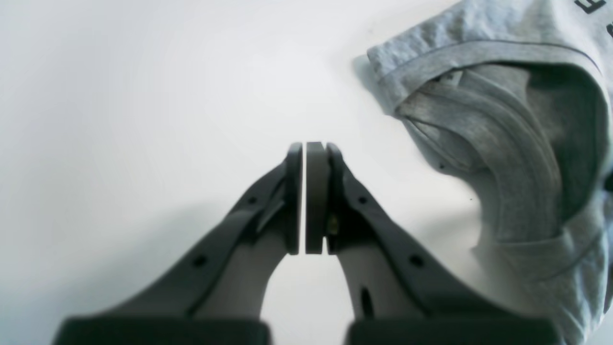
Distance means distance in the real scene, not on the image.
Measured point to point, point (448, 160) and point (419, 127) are 0.03 m apart.
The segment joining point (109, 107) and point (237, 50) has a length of 0.12 m.
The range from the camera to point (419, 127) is 0.20 m.
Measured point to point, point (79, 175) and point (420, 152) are 0.27 m apart.
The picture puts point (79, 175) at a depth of 0.21 m.
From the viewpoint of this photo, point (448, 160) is 0.19 m away.
